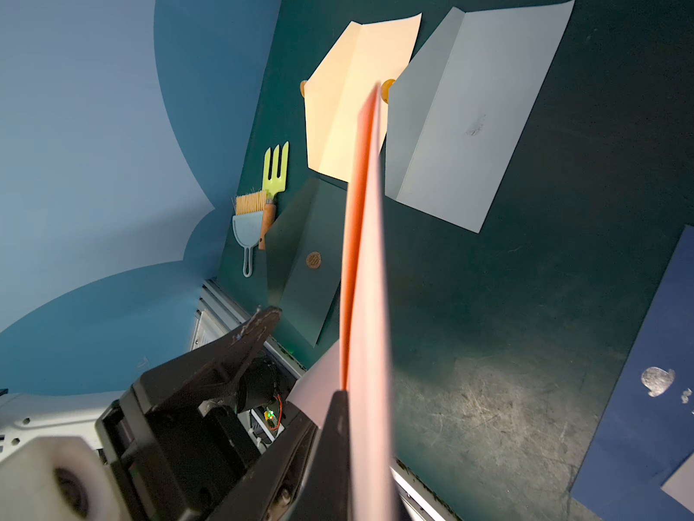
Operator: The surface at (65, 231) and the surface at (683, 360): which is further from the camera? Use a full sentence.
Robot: Of the surface at (65, 231) and the surface at (683, 360), the one farther from the camera is the surface at (65, 231).
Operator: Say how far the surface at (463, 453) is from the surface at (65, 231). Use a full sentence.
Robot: In the real scene, the surface at (463, 453) and the surface at (65, 231) are separated by 68.9 centimetres, point to point.
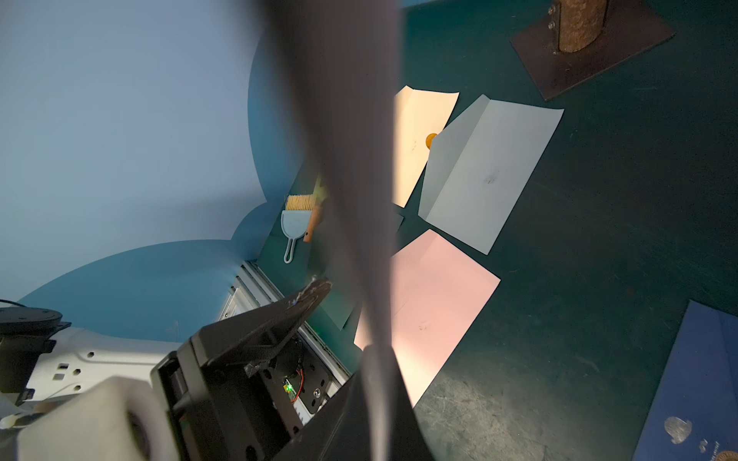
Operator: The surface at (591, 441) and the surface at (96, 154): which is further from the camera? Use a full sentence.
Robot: Of the surface at (591, 441) and the surface at (96, 154), the one farther from the camera is the surface at (96, 154).
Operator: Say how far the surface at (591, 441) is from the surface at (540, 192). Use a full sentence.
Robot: In the real scene, the surface at (591, 441) and the surface at (540, 192) are separated by 26.1 centimetres, point to point.
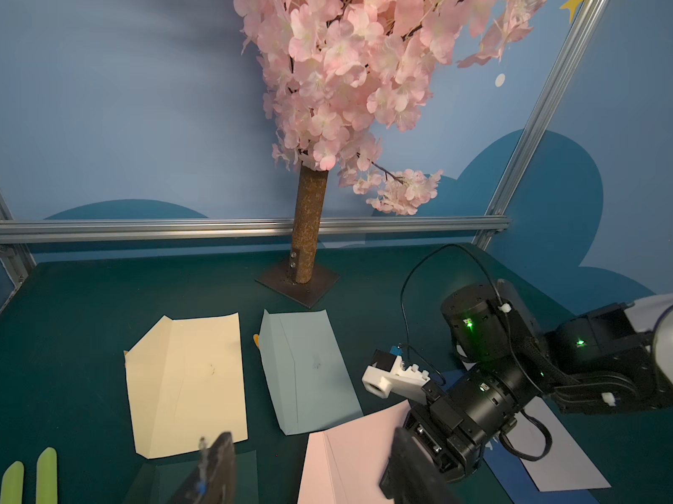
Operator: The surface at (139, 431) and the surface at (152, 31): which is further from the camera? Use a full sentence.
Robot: Of the surface at (139, 431) and the surface at (152, 31), the one farther from the camera is the surface at (152, 31).
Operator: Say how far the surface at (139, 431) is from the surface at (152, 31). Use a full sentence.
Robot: In the real scene, the surface at (139, 431) and the surface at (152, 31) are separated by 52.4 centimetres, point to point.
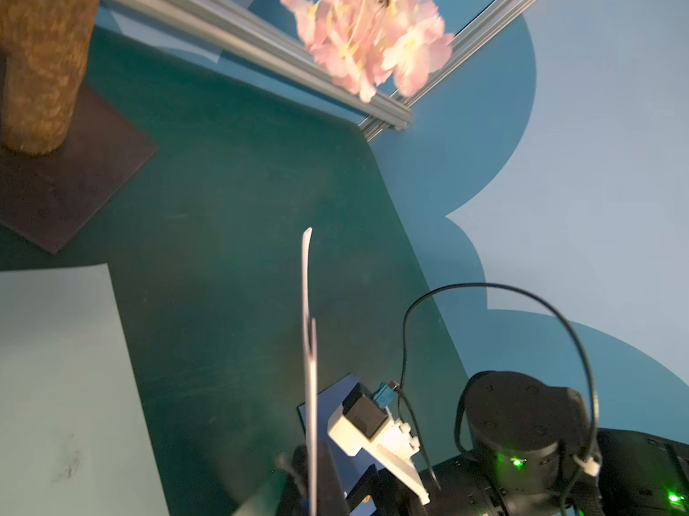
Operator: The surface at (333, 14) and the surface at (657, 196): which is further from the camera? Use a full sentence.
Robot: Of the surface at (333, 14) and the surface at (657, 196), the one farther from the camera is the surface at (657, 196).
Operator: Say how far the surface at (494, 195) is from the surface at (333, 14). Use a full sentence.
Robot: In the real scene, the surface at (494, 195) and the surface at (333, 14) are separated by 52.3 centimetres, point to point.
